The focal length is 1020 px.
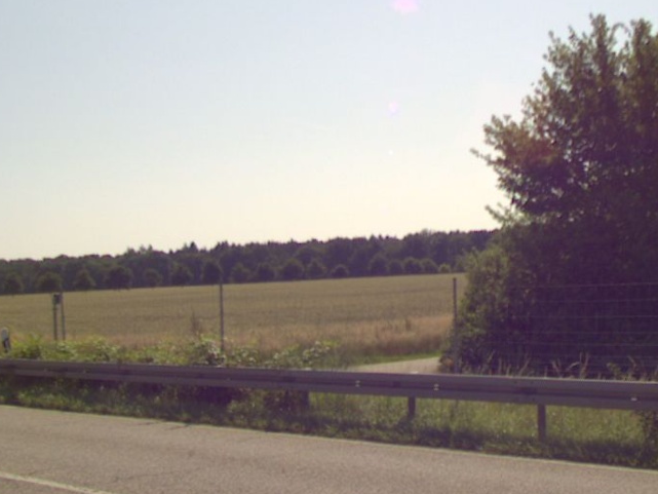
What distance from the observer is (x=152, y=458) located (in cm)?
1151

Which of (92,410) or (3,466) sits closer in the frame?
(3,466)

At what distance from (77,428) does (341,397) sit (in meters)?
3.97

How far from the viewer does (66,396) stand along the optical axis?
1816 cm

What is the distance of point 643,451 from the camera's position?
10165 millimetres

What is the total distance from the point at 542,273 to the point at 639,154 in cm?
316

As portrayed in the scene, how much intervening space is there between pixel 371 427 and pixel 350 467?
90.6 inches

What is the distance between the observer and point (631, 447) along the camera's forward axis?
407 inches

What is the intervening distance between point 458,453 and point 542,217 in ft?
33.3

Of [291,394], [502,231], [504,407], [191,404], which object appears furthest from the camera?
[502,231]

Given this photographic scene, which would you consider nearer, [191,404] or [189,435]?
[189,435]

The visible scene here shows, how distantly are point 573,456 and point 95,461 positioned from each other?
17.0 feet

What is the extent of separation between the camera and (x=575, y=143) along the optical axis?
2127cm

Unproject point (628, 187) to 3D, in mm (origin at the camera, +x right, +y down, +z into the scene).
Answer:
(5692, -1085, 19295)

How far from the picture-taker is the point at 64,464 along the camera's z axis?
36.3 ft

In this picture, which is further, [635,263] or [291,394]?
[635,263]

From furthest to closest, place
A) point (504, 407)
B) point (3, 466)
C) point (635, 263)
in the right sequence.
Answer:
1. point (635, 263)
2. point (504, 407)
3. point (3, 466)

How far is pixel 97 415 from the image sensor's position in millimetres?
16655

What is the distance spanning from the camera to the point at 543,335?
1944 cm

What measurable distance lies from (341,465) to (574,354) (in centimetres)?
914

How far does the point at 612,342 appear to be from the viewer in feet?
60.9

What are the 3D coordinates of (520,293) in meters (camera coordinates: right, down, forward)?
(4.13, 0.97, 21.73)

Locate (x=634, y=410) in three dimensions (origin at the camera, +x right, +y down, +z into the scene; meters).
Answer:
(3.24, 1.67, 10.61)
